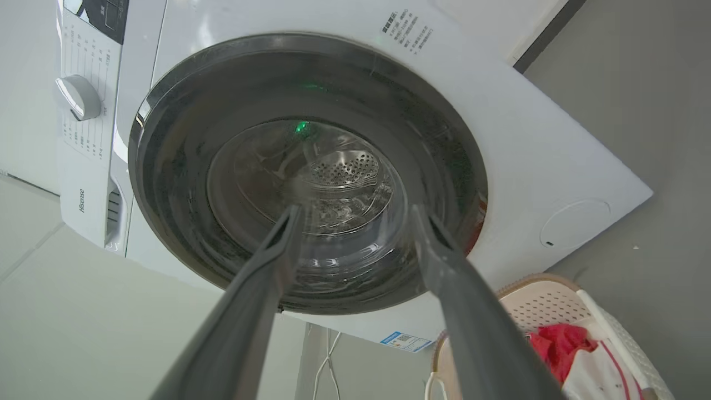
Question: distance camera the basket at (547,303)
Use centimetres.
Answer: 44.0 cm.

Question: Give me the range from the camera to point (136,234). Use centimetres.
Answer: 48.9 cm.

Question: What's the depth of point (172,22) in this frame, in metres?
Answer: 0.301 m.

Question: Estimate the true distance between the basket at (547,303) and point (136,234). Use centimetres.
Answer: 71.8 cm.

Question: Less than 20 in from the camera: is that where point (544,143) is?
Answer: Yep.

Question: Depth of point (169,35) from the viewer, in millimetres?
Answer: 309 mm.

